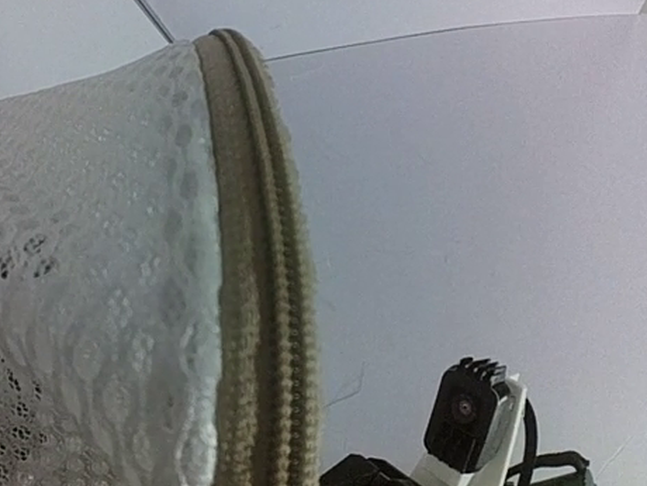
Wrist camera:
measured depth of point column 604, row 175: 77 cm
closer to viewer point column 540, row 354 vs point column 418, row 64: point column 540, row 354
camera-to-point column 317, row 96 distance: 86 cm
farthest of point column 308, row 51 and point column 613, row 345: point column 308, row 51
point column 498, row 69 z-depth: 82 cm
est. distance point column 418, row 64 to point column 613, row 345: 61 cm
